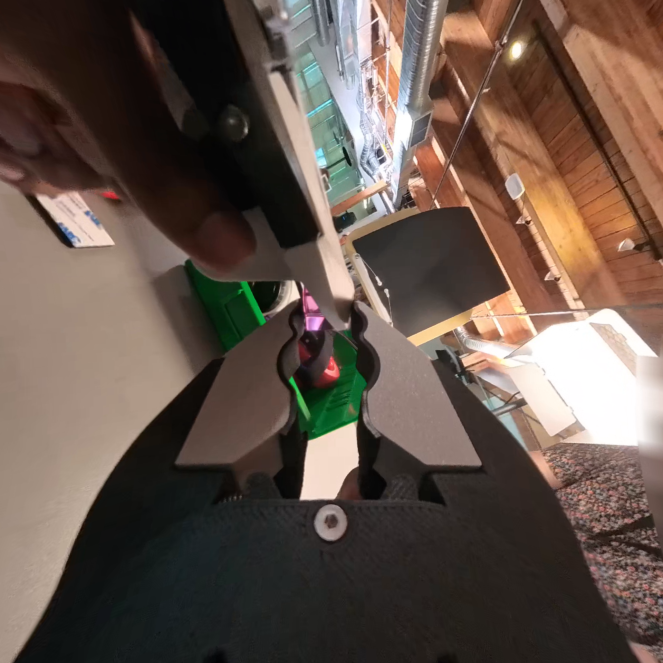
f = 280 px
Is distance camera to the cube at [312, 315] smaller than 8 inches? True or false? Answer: True
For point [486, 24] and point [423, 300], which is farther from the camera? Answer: Point [486, 24]
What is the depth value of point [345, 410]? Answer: 10.4 inches
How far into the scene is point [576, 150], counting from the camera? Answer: 107.5 inches
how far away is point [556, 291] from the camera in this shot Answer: 153.8 inches
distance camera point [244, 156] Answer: 2.7 inches
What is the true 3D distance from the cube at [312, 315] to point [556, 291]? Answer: 195.3 inches
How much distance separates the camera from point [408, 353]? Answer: 3.9 inches
